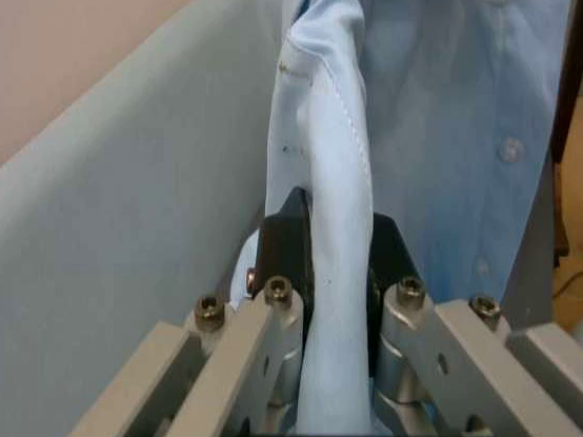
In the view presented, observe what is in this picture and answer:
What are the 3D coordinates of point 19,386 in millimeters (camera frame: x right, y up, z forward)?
(-378, -175, 468)

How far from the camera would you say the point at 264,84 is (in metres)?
0.874

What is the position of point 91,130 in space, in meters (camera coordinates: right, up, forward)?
(-0.326, 0.108, 0.548)

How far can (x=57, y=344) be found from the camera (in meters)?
0.504

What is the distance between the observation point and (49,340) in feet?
1.626

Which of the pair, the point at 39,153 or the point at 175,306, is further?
the point at 175,306

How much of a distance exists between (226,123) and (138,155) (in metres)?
0.227

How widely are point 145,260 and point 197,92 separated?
272 mm

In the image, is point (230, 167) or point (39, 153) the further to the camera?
point (230, 167)

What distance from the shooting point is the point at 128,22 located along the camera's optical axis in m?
0.693

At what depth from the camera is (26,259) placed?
0.469 metres

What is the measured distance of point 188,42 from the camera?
2.225ft

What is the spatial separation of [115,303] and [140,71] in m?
0.315

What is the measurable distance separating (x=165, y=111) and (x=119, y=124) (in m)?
0.090

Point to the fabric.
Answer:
(333,170)

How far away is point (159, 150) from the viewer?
63.6 cm

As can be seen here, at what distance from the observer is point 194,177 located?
71.6 cm
